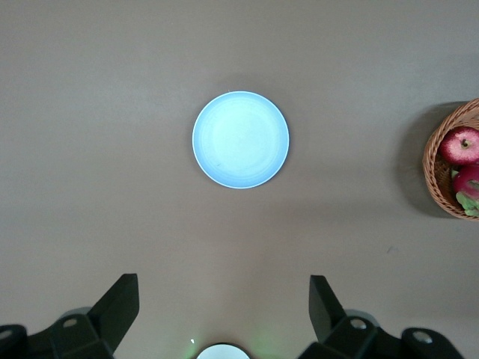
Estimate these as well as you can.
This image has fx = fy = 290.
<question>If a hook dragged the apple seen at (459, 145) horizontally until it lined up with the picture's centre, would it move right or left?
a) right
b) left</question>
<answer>b</answer>
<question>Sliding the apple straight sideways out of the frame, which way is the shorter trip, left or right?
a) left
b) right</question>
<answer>b</answer>
